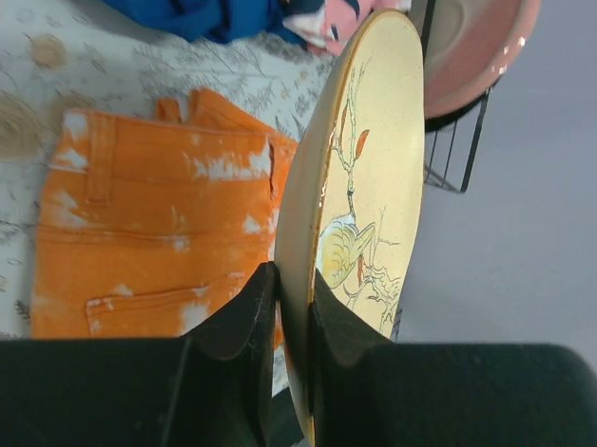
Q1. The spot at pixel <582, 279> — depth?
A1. around 0.684m

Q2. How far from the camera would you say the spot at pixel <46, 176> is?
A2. around 0.237m

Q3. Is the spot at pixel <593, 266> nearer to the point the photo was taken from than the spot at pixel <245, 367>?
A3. no

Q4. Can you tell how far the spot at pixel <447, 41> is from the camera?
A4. around 0.419m

